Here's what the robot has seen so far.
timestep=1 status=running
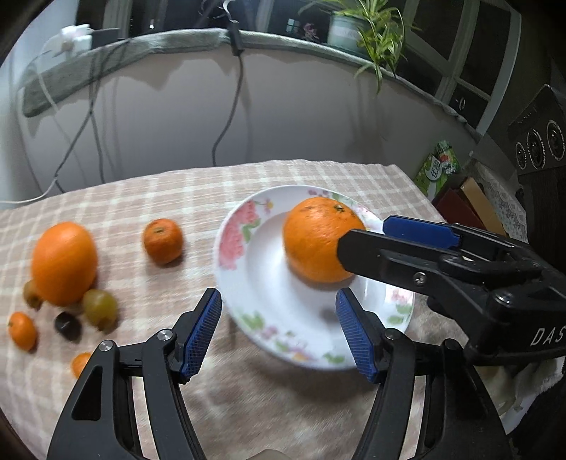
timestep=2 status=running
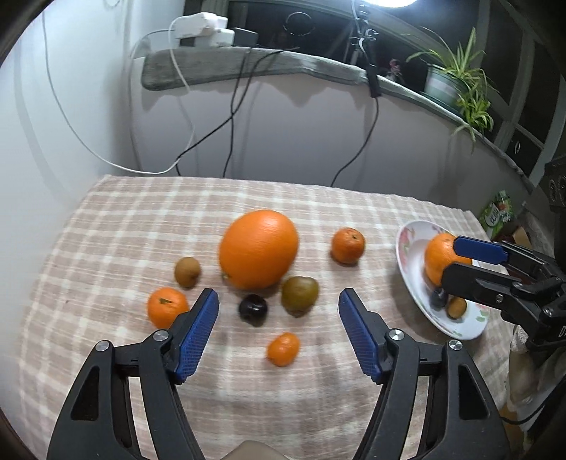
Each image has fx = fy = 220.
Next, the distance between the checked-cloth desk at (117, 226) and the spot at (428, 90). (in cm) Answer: 75 centimeters
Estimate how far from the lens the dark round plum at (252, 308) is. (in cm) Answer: 17 centimeters
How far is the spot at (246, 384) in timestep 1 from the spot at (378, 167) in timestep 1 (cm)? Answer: 40 centimeters
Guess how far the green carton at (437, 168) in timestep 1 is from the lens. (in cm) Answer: 59 centimeters
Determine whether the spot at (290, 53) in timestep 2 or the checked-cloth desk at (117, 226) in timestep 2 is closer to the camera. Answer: the checked-cloth desk at (117, 226) in timestep 2
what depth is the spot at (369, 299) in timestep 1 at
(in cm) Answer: 18 centimeters
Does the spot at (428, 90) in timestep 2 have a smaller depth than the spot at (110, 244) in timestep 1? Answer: no
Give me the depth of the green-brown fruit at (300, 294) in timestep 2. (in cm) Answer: 17 centimeters
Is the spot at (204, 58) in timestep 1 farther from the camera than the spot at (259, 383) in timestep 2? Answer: yes
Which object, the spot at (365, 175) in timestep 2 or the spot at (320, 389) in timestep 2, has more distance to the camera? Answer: the spot at (365, 175) in timestep 2
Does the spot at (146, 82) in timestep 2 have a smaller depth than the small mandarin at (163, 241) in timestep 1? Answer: no
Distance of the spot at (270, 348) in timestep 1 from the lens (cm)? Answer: 12 centimeters
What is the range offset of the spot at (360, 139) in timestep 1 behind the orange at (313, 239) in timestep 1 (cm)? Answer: 35 centimeters
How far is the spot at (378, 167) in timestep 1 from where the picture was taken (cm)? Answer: 37 centimeters
